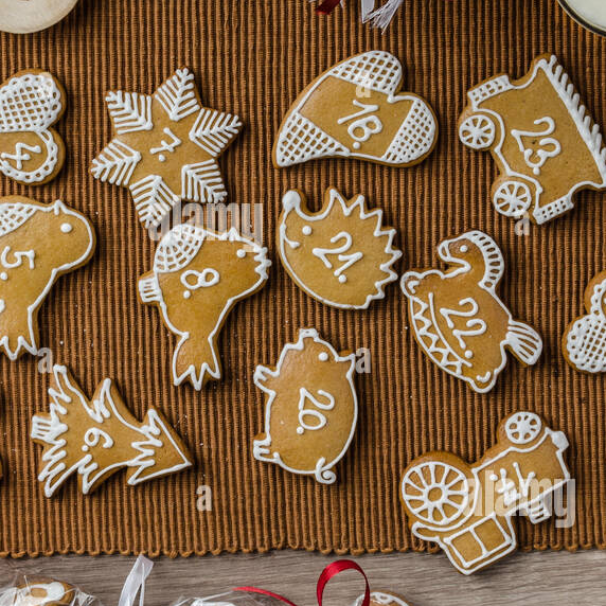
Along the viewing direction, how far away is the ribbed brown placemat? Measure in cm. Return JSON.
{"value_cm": 53.5}
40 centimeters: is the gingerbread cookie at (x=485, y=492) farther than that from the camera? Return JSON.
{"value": true}
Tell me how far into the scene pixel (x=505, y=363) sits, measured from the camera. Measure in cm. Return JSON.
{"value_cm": 53.3}
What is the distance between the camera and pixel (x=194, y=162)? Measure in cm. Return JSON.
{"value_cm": 53.2}
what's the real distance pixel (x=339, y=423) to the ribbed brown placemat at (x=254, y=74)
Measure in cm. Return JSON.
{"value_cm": 16.1}
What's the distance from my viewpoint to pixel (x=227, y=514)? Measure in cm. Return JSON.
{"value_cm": 54.3}
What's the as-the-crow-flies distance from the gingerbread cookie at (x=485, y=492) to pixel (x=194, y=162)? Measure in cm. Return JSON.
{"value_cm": 19.7}
